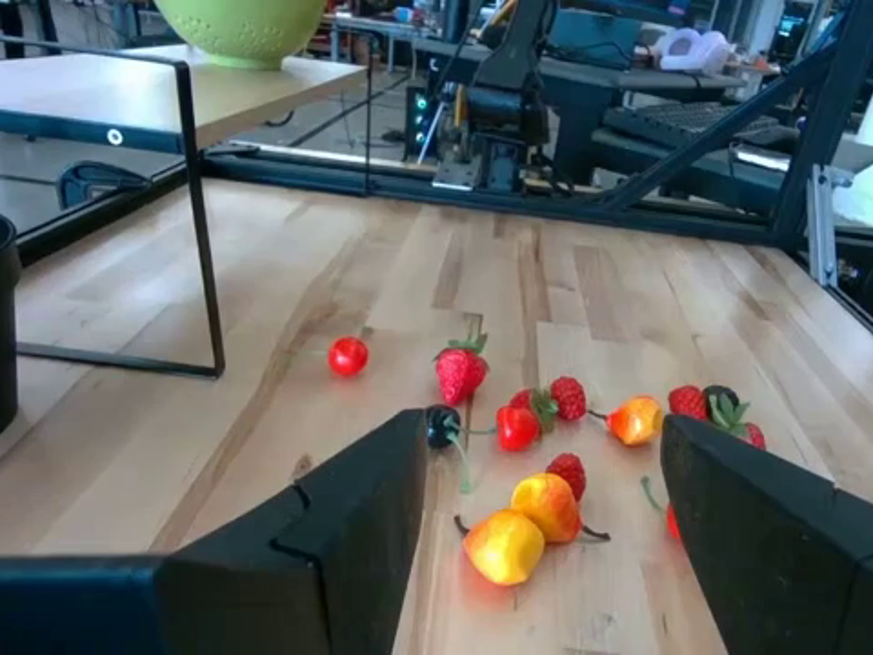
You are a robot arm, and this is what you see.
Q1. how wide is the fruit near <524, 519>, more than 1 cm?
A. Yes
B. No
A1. A

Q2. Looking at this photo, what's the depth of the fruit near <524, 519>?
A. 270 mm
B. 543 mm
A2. A

